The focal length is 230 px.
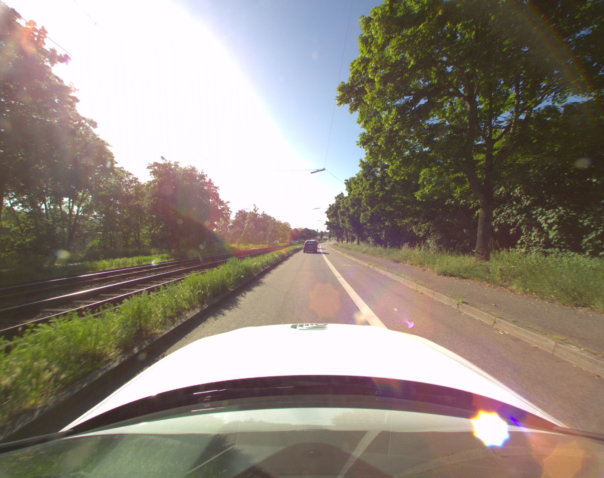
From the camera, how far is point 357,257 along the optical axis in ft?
59.0

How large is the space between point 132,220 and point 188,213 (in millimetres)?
6918

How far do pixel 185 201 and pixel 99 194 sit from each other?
314 inches

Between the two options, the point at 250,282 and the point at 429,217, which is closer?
the point at 250,282

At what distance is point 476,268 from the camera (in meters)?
8.02

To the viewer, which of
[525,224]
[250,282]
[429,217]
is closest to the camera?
[250,282]

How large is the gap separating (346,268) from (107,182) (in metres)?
22.7

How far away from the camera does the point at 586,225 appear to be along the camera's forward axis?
859 centimetres

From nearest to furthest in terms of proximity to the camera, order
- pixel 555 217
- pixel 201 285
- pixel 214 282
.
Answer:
pixel 201 285 < pixel 214 282 < pixel 555 217

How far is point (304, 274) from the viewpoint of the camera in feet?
32.0

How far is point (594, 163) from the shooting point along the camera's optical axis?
340 inches

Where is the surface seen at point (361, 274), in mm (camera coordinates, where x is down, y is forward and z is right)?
(1590, 9805, 2388)

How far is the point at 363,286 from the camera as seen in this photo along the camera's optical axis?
7407 mm

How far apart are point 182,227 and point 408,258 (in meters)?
27.5

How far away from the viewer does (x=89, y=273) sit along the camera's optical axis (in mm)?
10021

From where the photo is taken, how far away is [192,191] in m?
27.6

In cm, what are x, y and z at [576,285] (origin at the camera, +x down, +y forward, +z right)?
(102, 485, 580)

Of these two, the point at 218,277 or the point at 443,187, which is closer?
the point at 218,277

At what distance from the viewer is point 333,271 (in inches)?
421

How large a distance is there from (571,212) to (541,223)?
0.96 metres

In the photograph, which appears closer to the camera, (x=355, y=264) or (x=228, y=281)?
(x=228, y=281)

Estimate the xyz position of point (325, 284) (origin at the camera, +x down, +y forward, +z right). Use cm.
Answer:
(155, 759, 63)

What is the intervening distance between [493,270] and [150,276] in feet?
38.7
